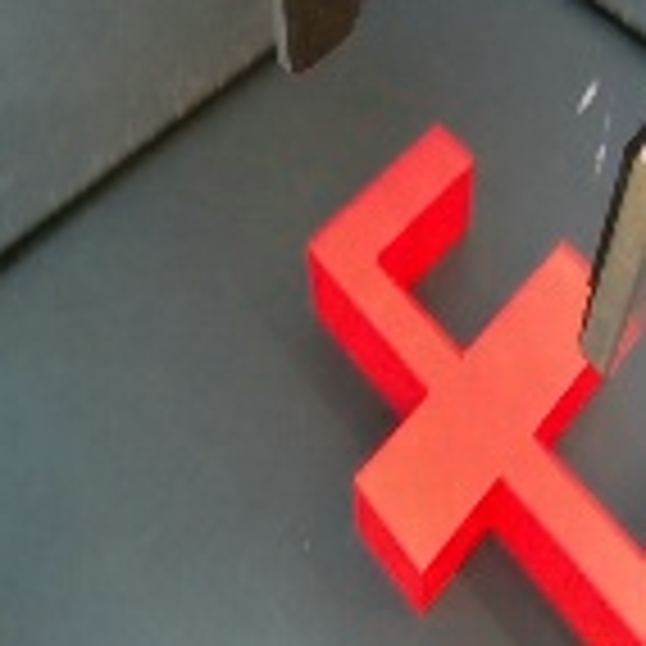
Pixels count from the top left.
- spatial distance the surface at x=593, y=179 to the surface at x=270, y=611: 190 millimetres.
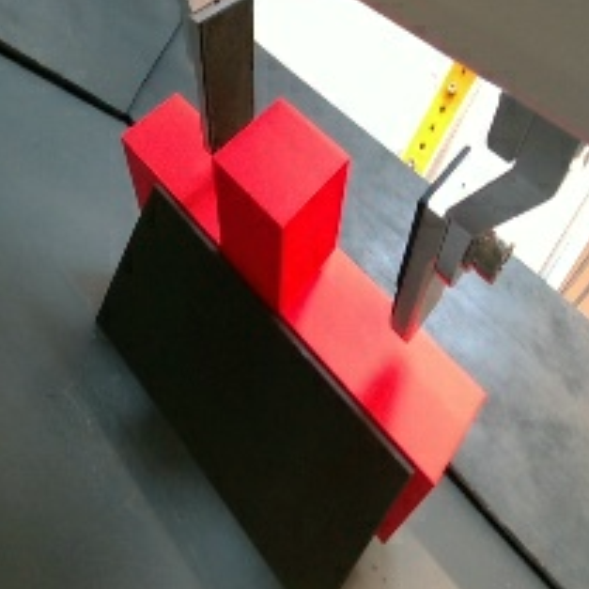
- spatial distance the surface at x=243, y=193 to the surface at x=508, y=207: 71 millimetres.
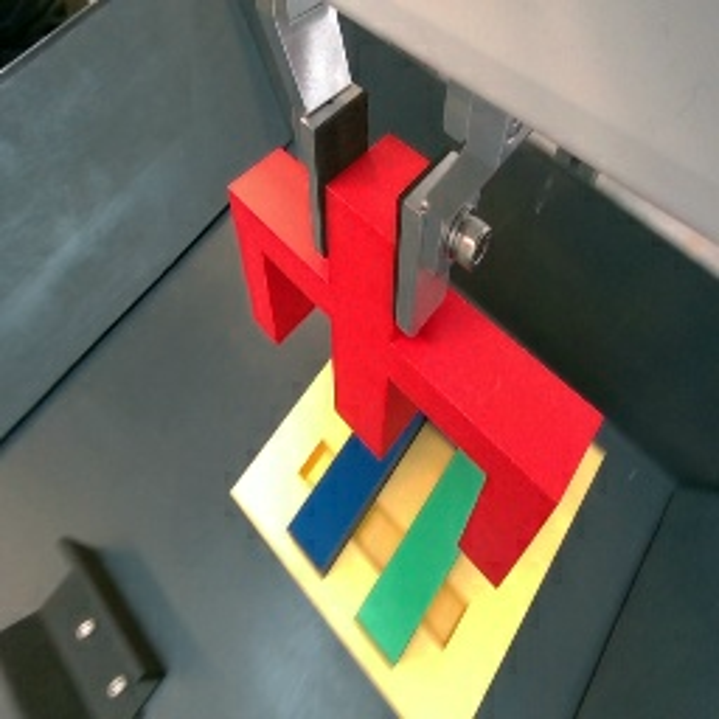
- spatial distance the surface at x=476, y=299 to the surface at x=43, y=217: 476 millimetres.
